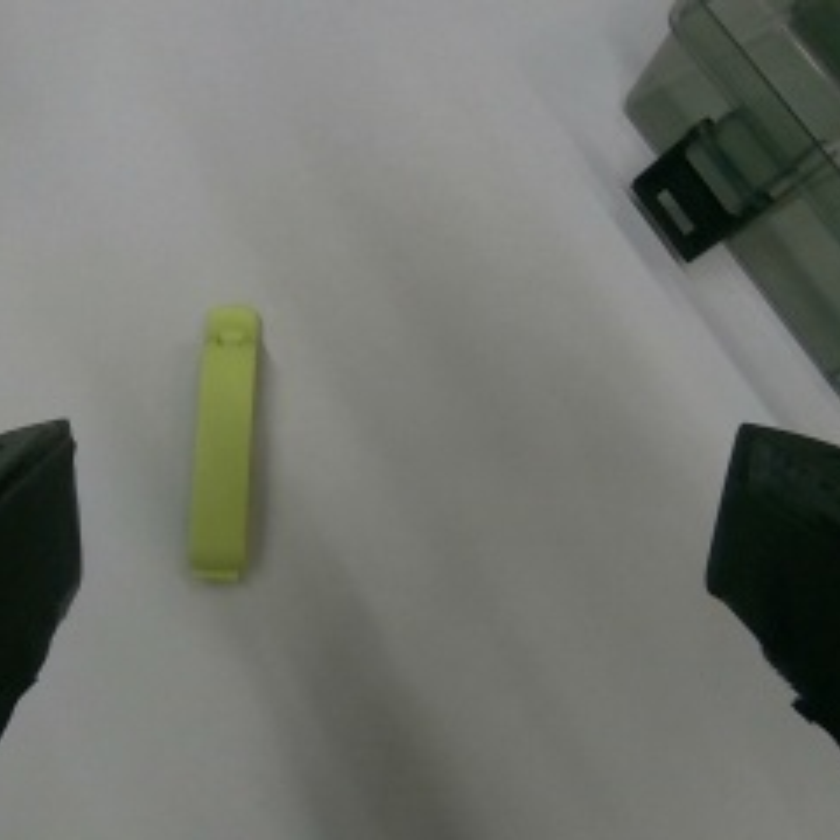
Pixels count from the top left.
The longest visible dimension of the small yellow-green clip is 0.068 m.
The width of the small yellow-green clip is 0.014 m.
Judging by eye, the small yellow-green clip is 0.176 m from the camera.
